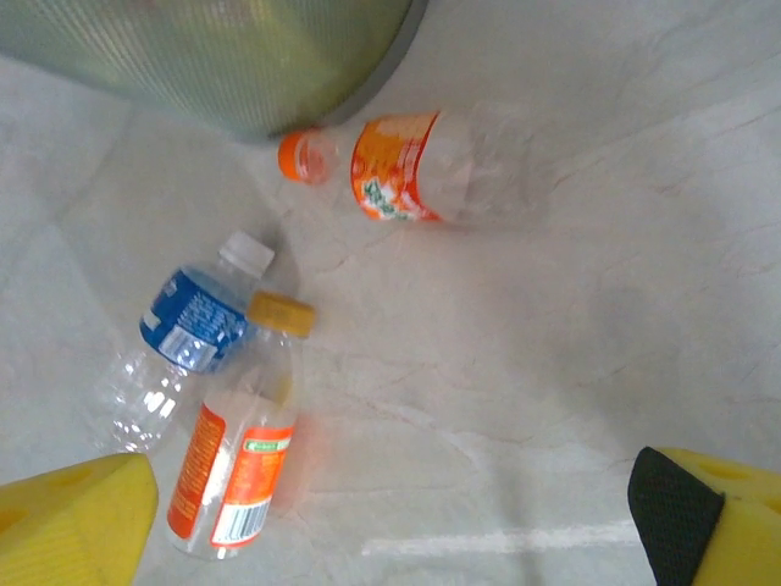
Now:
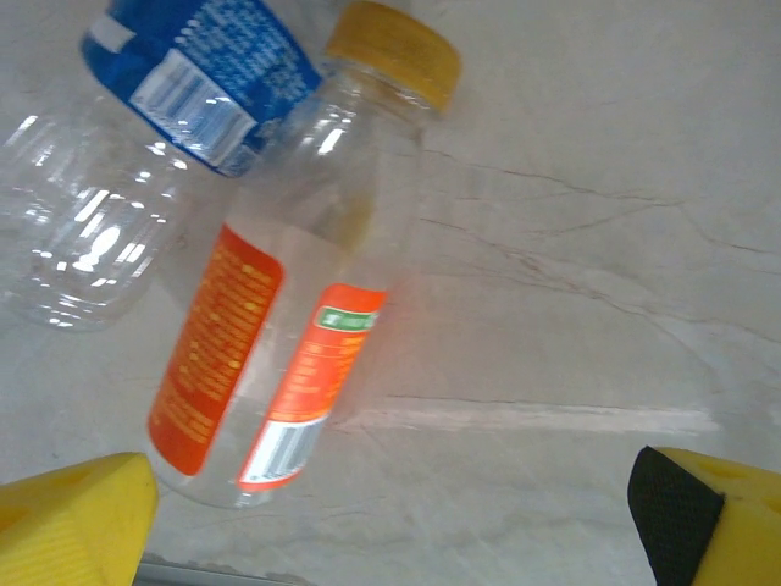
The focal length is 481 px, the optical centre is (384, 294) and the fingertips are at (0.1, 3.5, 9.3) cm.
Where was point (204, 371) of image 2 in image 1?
[192, 479]
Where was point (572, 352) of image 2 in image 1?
[400, 455]
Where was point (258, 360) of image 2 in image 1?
[216, 470]
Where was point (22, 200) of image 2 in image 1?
[111, 395]
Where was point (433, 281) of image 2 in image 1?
[324, 419]
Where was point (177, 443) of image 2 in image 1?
[179, 521]
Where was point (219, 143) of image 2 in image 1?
[200, 361]
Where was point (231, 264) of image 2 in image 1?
[203, 421]
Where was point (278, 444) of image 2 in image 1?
[232, 519]
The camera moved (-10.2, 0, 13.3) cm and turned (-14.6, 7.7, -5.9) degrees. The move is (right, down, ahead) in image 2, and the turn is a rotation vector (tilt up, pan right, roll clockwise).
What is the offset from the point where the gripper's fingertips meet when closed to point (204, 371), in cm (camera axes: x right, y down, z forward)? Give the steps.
Same point in image 1: (192, 479)
Lens distortion: small
Corrected for the turn = (192, 479) rotated by (14.6, -7.7, 5.9) degrees = (114, 332)
Disparity in x = 114 - 204 = -90 px
Pixels from centre = 114 - 384 = -270 px
Depth = (focal length * move right - pixels from centre * move ahead) / disparity = (481 * (-10.2) - (-270) * 13.3) / (-90) = (-4906.2 - (-3591)) / (-90) = -1315.2 / (-90) = 14.6 cm
Right of the camera = (x - centre x) * depth / focal length = (204 - 384) * 14.6 / 481 = -5.5 cm
Down from the camera = (y - centre y) * depth / focal length = (371 - 294) * 14.6 / 481 = 2.3 cm
From the fingertips = (right, down, depth) - fingertips = (-5.5, 2.3, 14.6) - (0.1, 3.5, 9.3) = (-5.6, -1.2, 5.3) cm
Is that point where the fingertips would close? no
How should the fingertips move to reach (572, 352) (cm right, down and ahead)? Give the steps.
Same point in image 1: (400, 455)
Lens distortion: small
Corrected for the turn = (400, 455) rotated by (14.6, -7.7, 5.9) degrees = (326, 325)
Disparity in x = 326 - 572 = -246 px
Pixels from centre = 326 - 384 = -58 px
Depth = (focal length * move right - pixels from centre * move ahead) / disparity = (481 * (-10.2) - (-58) * 13.3) / (-246) = (-4906.2 - (-771.4)) / (-246) = -4134.8 / (-246) = 16.8 cm
Right of the camera = (x - centre x) * depth / focal length = (572 - 384) * 16.8 / 481 = 6.6 cm
Down from the camera = (y - centre y) * depth / focal length = (352 - 294) * 16.8 / 481 = 2.0 cm
From the fingertips = (right, down, depth) - fingertips = (6.6, 2.0, 16.8) - (0.1, 3.5, 9.3) = (6.5, -1.5, 7.5) cm
Is that point where the fingertips would close? no
